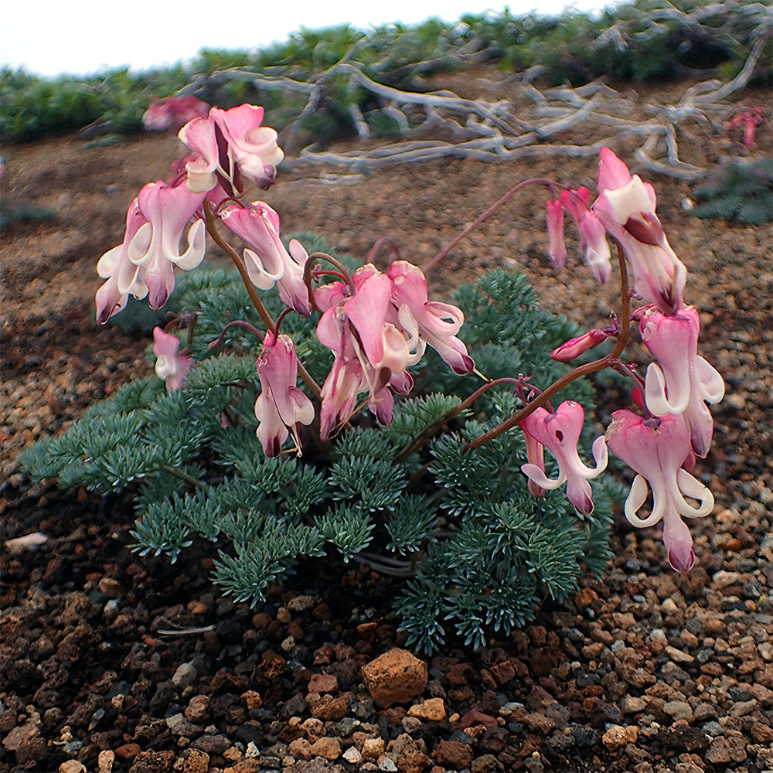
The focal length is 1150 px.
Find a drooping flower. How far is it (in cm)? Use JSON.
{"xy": [362, 347], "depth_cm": 15.2}
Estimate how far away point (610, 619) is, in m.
0.218
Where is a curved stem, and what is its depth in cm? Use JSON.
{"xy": [573, 372], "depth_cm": 16.8}
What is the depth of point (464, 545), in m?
0.199
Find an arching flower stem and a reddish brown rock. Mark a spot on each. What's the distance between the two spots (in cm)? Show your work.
Arching flower stem: pixel (252, 290), depth ≈ 18.5 cm
Reddish brown rock: pixel (395, 678), depth ≈ 19.5 cm
Offset in the image plane ≈ 6.9 cm
Depth offset = 19.5 - 18.5 = 1.0 cm
Straight-line distance = √(offset in the image plane² + depth offset²) = √(6.9² + 1.0²) = 7.0 cm
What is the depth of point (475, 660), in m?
0.205
